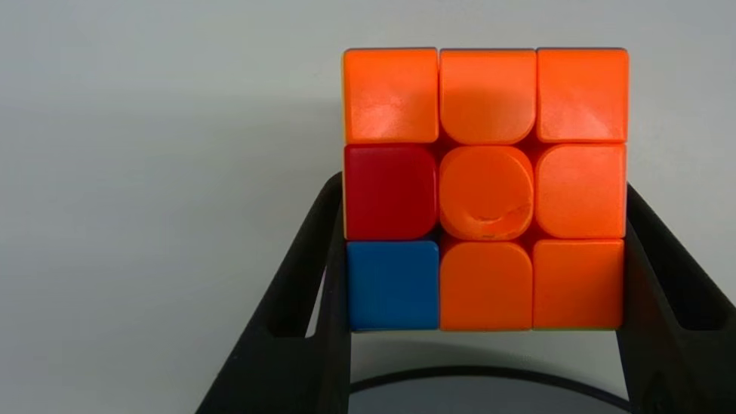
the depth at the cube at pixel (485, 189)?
102mm
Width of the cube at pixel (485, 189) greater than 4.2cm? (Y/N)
N
